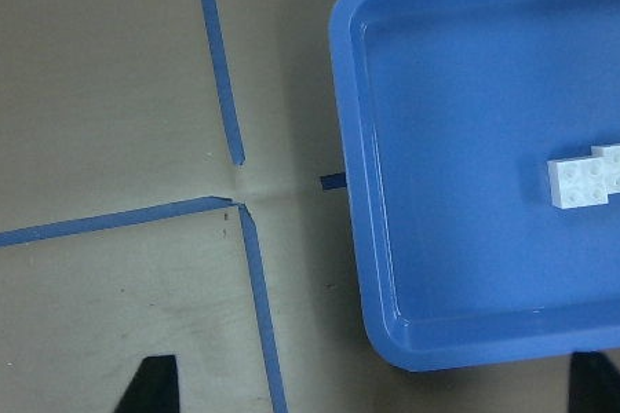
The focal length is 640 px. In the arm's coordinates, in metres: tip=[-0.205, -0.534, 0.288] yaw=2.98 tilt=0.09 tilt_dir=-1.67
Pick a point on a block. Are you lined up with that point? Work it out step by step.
Block: at (576, 178)
Going straight down, the gripper lands at: (349, 211)
Gap right in the image ≈ 0.155 m
Gap up in the image ≈ 0.019 m
Image right, in the arm's axes = (cos(yaw), sin(yaw)) = (cos(2.98), sin(2.98)) = (-0.987, 0.161)
Image up, in the arm's axes = (-sin(yaw), cos(yaw)) = (-0.161, -0.987)
Move = gap right × image right + gap up × image up = 0.155 × (-0.987, 0.161) + 0.019 × (-0.161, -0.987) = (-0.156, 0.006) m
Target = tip + move = (-0.205, -0.534) + (-0.156, 0.006) = (-0.361, -0.528) m
Distance to move = √((-0.156)² + 0.006²) = 0.156 m
Lined up (within 0.02 m)? 0.156 ≥ 0.02, so no
